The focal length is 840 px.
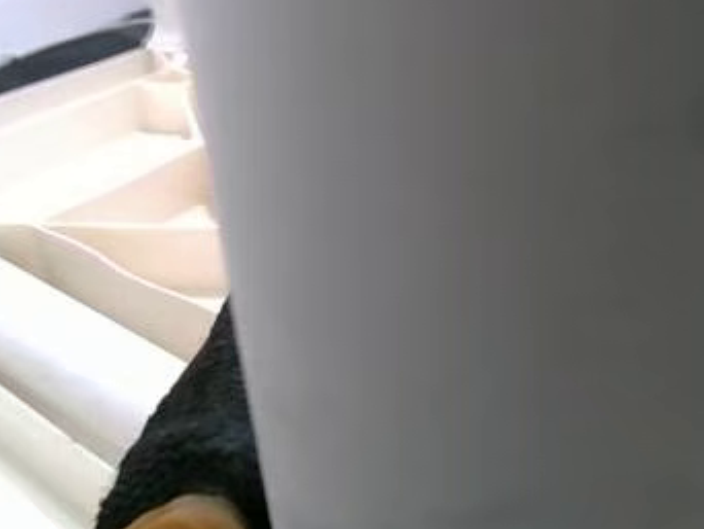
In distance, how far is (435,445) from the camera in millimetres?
59

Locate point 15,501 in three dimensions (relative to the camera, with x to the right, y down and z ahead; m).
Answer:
(-0.085, 0.059, 0.225)

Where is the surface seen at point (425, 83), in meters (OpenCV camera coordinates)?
(0.004, -0.011, 0.048)

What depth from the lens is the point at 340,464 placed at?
0.064m

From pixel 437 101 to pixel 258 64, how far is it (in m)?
0.013

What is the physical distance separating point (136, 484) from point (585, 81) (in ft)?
0.161

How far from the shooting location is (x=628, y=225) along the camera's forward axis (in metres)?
0.048

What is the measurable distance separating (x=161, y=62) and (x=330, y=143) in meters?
0.487

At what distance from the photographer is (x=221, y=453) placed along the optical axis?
72 mm

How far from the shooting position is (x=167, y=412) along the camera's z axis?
0.247 feet

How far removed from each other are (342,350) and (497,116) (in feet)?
0.070

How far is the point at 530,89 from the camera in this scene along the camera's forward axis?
4.6 cm

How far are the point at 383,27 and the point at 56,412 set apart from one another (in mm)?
206

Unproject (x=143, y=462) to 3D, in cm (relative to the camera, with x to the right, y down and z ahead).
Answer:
(-1.7, 1.6, 7.2)

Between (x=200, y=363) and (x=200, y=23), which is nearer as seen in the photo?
(x=200, y=23)

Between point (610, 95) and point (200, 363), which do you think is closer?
point (610, 95)

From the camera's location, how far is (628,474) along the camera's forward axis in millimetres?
56

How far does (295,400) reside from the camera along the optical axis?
6.6cm

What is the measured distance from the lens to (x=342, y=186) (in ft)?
0.176

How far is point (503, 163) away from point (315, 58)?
13 millimetres

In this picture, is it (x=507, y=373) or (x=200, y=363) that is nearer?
(x=507, y=373)
